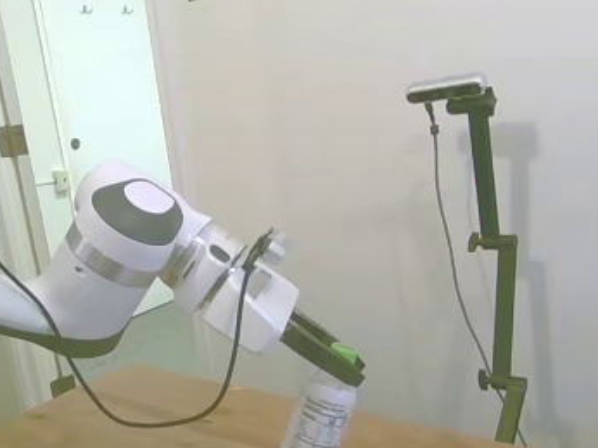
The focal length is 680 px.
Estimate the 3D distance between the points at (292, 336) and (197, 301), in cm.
11.1
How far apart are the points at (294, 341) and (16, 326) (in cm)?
27.4
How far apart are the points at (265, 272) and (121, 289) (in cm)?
22.0
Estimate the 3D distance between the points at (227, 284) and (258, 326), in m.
0.049
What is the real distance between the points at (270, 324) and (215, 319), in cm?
5.4
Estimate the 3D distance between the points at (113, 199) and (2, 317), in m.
0.143
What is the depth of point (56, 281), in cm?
64.1
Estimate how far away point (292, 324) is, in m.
0.697
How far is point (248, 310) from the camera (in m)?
0.635
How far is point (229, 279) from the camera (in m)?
0.644
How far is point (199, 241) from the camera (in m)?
0.696
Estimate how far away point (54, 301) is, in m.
0.642
